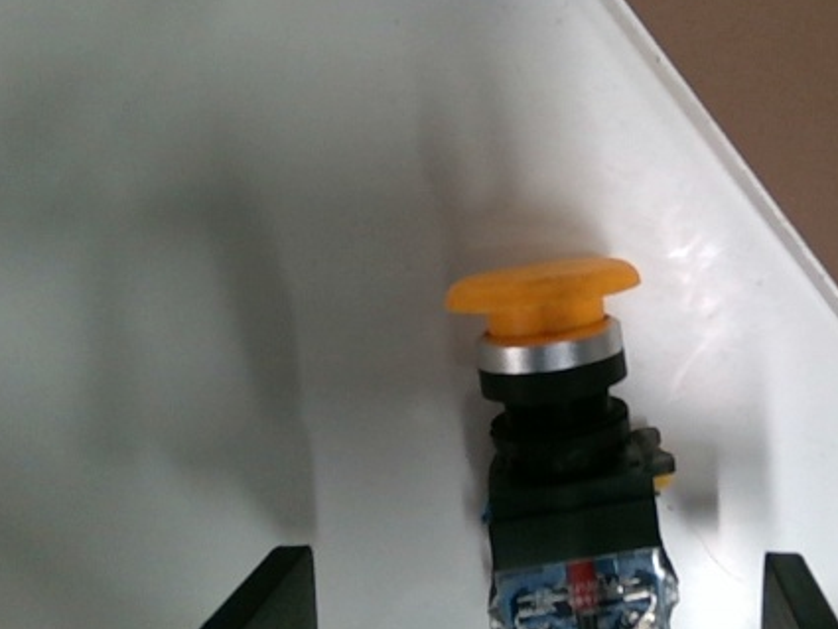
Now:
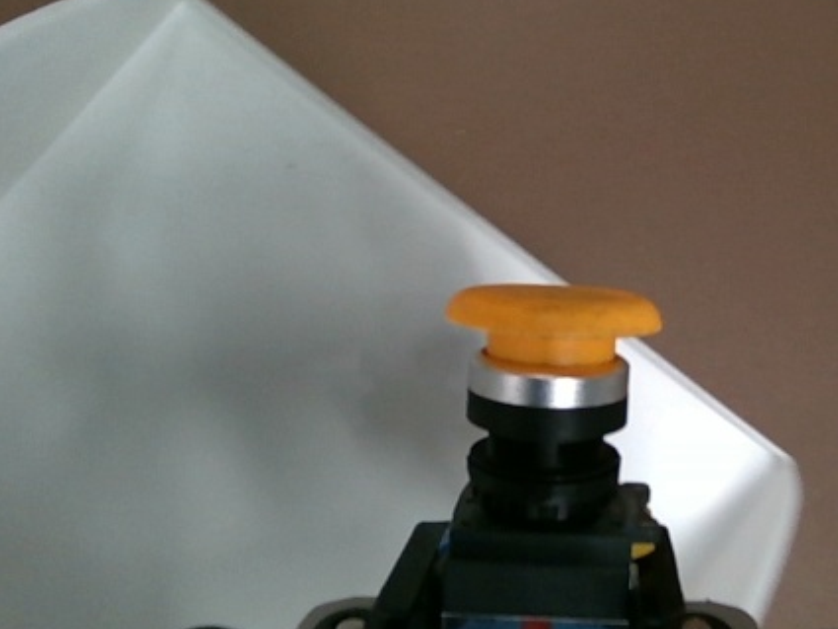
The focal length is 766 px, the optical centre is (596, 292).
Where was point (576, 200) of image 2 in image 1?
[732, 119]
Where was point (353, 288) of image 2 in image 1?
[511, 182]
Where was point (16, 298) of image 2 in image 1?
[34, 76]
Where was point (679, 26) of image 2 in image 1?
out of view
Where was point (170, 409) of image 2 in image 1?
[221, 288]
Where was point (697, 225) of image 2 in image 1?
out of view
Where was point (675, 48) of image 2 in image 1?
out of view
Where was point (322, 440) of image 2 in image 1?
[419, 382]
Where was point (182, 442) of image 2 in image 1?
[228, 338]
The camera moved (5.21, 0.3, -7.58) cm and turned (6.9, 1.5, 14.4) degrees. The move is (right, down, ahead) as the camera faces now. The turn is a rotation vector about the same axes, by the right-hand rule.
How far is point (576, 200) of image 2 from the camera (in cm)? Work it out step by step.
Same point in image 1: (732, 119)
Lens distortion: small
Corrected for the turn = (732, 119) rotated by (-6.9, -1.5, -14.4) degrees = (674, 188)
Disparity in x = 674 - 576 = 98 px
Pixels from centre = 674 - 596 = 78 px
Depth = (focal length * move right - pixels from centre * move ahead) / disparity = (766 * 5.21 - 78 * (-7.58)) / 98 = (3990.86 - (-591.24)) / 98 = 4582.1 / 98 = 46.8 cm
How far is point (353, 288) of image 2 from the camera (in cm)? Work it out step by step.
Same point in image 1: (511, 182)
Lens distortion: small
Corrected for the turn = (511, 182) rotated by (-6.9, -1.5, -14.4) degrees = (478, 301)
Disparity in x = 478 - 353 = 125 px
Pixels from centre = 478 - 596 = -118 px
Depth = (focal length * move right - pixels from centre * move ahead) / disparity = (766 * 5.21 - (-118) * (-7.58)) / 125 = (3990.86 - 894.44) / 125 = 3096.42 / 125 = 24.8 cm
